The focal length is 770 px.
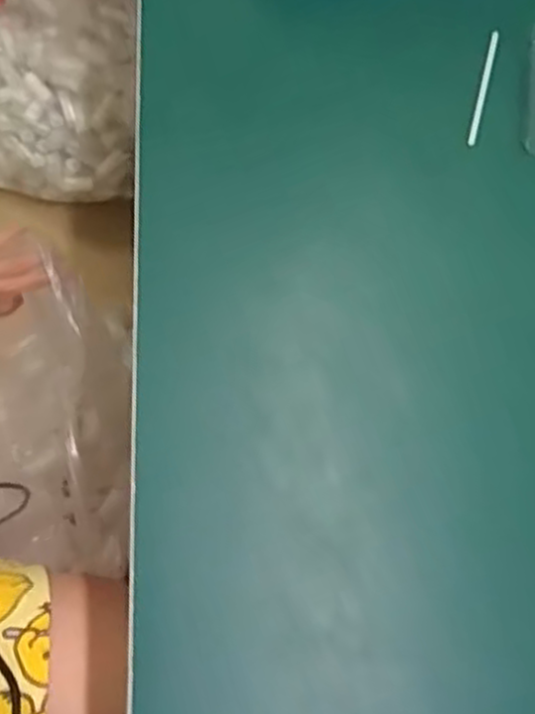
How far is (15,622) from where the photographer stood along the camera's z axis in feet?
1.48

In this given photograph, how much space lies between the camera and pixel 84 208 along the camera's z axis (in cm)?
113.6

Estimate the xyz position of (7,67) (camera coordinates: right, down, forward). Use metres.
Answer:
(-0.345, -0.383, 0.997)

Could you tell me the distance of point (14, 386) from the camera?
0.86 metres

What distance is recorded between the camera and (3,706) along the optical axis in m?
0.43

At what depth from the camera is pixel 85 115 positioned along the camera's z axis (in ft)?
3.17

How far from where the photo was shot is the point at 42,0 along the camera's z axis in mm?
947

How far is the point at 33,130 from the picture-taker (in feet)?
3.25

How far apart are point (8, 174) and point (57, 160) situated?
0.12 meters

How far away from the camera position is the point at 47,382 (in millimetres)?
833

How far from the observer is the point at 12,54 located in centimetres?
98.6

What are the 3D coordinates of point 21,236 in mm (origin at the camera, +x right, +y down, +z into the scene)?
(-206, -101, 631)

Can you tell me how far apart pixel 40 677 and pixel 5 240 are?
34.0 centimetres

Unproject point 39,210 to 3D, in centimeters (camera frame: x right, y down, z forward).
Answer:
(-34.3, -22.0, 113.6)

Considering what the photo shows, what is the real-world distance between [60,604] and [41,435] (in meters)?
0.39
